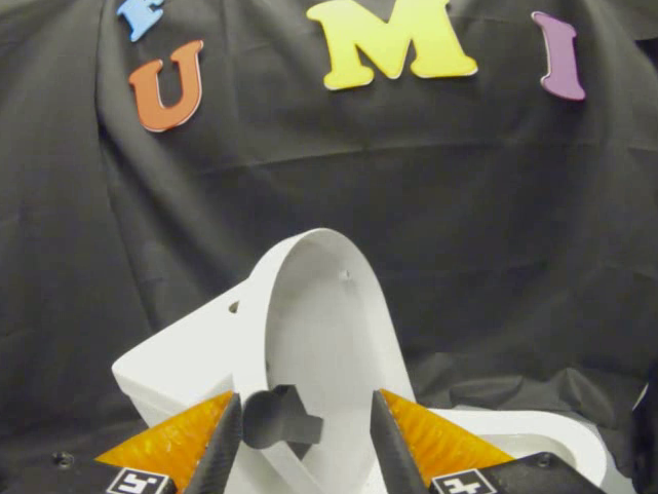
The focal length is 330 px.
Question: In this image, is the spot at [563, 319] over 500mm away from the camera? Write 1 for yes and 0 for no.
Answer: 1

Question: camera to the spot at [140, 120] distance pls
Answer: The depth is 949mm.

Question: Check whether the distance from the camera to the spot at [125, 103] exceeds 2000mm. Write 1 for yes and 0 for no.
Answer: 0

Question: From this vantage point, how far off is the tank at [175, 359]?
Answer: 280mm from the camera.

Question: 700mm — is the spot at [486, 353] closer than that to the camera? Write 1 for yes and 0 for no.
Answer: 0

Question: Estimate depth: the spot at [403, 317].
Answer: Roughly 1051mm.

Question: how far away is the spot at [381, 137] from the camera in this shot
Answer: Around 844mm.

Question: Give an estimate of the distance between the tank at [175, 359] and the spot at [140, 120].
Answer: It's about 1063mm.

